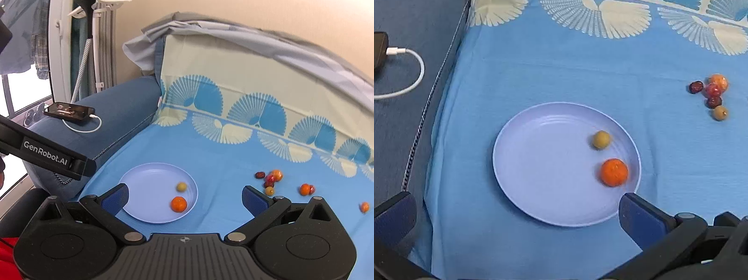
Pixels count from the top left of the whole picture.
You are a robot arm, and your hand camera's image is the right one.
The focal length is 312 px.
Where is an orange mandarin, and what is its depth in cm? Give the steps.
Location: (614, 172)
Edges: (613, 158), (613, 186)
Apparent span = 186 - 158 = 28 px
Real span ≈ 3.7 cm
Distance from the camera = focal length · real span / apparent span = 312 · 3.7 / 28 = 41.2 cm
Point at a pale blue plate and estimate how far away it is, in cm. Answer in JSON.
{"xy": [542, 171], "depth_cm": 41.3}
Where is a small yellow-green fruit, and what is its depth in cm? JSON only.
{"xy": [601, 140], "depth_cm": 42.9}
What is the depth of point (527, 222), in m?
0.365
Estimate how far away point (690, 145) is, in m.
0.446
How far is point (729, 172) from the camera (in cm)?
40.9
